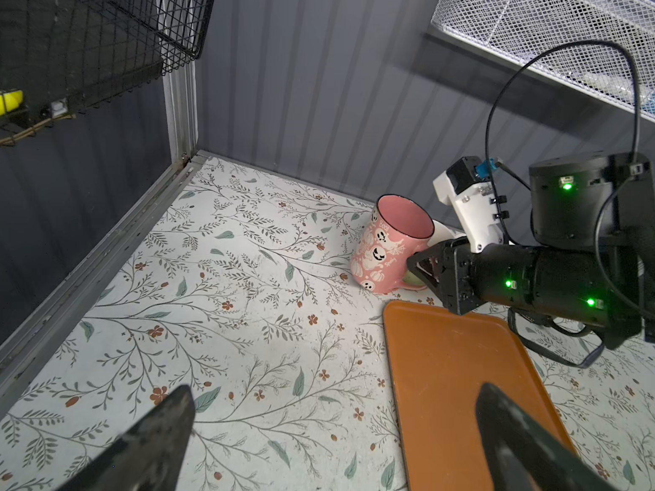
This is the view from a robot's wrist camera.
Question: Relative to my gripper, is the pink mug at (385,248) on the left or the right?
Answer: right

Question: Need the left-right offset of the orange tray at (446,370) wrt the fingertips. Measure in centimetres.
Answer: right 17.8

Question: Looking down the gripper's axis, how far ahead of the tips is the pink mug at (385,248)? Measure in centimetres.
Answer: 28.5

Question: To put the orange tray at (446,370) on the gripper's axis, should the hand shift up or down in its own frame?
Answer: down

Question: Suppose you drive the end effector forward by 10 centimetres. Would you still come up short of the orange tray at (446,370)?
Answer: Yes.

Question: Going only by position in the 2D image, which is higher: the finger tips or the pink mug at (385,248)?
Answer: The pink mug at (385,248).

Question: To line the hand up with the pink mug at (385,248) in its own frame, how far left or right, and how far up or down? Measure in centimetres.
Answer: right 7.5 and down 10.0

